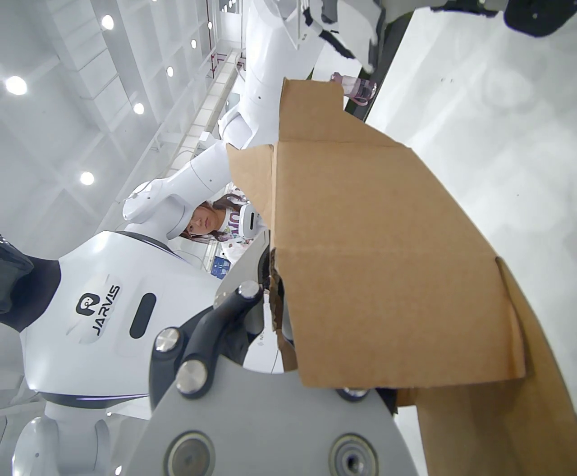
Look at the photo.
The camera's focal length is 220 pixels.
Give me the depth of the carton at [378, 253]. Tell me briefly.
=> Roughly 2.9 inches from the viewpoint.
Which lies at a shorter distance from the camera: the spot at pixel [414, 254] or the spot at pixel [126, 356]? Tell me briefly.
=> It's the spot at pixel [414, 254].
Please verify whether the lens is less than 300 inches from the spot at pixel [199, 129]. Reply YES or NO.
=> YES
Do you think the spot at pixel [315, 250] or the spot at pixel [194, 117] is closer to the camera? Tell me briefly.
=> That would be the spot at pixel [315, 250].
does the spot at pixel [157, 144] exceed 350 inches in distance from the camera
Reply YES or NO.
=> NO
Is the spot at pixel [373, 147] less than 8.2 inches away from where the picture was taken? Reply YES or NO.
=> YES
